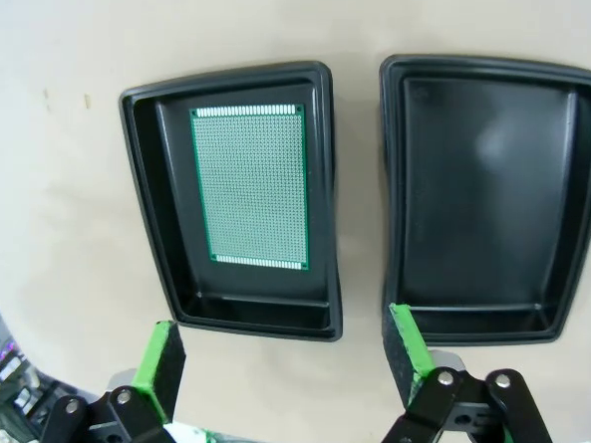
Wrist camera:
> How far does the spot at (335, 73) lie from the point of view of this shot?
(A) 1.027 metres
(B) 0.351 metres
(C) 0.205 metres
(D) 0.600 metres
C
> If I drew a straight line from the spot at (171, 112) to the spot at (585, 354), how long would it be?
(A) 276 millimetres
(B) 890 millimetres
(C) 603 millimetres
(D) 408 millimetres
D
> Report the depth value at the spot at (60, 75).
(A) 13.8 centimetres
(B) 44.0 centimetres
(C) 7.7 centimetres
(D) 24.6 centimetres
D
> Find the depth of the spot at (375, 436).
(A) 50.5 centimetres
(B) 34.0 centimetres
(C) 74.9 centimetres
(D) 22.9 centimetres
B
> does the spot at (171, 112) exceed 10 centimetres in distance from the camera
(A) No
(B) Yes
B
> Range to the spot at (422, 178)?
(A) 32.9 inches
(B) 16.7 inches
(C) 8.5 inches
C
